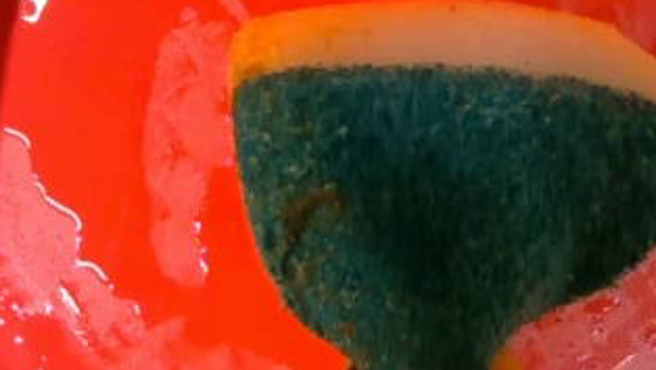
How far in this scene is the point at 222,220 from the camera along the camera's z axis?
6.91 inches

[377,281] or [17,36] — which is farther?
[17,36]

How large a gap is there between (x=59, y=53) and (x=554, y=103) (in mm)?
127

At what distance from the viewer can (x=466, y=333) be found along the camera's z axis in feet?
0.224

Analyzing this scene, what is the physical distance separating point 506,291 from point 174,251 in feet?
0.401

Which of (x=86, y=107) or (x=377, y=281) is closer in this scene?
(x=377, y=281)

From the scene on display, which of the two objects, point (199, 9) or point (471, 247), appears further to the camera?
point (199, 9)

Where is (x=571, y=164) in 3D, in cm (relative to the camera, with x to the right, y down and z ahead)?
(2.5, -0.2, 6.8)

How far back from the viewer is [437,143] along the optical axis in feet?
0.217

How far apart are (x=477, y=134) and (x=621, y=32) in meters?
0.128

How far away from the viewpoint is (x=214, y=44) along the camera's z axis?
164mm

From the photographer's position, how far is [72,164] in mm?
168

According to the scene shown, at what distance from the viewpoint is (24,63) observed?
0.528ft

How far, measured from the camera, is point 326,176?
68 millimetres

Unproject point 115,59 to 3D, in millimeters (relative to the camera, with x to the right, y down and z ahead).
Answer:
(-48, -29, 163)

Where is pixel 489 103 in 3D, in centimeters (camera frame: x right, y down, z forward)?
(1.6, -0.8, 6.6)

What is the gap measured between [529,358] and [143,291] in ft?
0.357

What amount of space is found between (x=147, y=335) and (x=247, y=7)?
86mm

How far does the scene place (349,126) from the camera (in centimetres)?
6.8

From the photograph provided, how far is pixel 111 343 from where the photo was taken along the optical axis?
182 mm

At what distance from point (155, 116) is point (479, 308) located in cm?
11.7
